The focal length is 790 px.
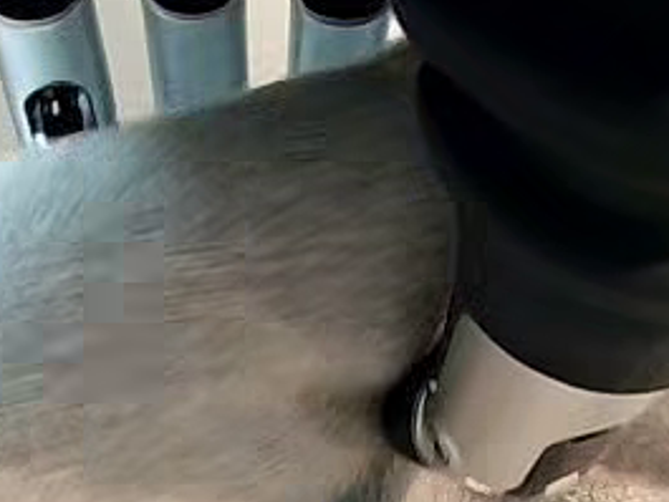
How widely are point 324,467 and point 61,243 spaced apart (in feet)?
0.13

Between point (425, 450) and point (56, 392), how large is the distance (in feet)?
0.14

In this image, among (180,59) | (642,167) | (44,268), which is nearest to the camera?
(642,167)

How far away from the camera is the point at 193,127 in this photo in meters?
0.09

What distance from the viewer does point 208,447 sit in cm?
8.3

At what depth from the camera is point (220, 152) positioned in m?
0.09

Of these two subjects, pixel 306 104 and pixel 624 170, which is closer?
pixel 624 170

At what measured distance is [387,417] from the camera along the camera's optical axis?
94mm

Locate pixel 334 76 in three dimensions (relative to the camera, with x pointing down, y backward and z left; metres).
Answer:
(-0.021, -0.096, 0.000)

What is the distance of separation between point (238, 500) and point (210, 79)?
0.294 ft

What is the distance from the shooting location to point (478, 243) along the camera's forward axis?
7.1 centimetres

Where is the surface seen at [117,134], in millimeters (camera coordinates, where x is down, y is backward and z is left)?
(-13, -87, 24)

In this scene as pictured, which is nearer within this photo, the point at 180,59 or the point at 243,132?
the point at 243,132

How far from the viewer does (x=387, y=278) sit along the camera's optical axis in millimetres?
86

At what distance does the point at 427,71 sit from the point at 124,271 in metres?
0.04

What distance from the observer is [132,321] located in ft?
0.26

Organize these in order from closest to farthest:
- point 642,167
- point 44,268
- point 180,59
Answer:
point 642,167, point 44,268, point 180,59

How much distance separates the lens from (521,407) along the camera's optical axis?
0.08 m

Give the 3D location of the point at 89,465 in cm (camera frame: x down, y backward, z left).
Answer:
(2.2, -7.9, 2.6)

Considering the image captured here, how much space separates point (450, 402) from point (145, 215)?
0.127 ft

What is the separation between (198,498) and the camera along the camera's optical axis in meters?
0.08
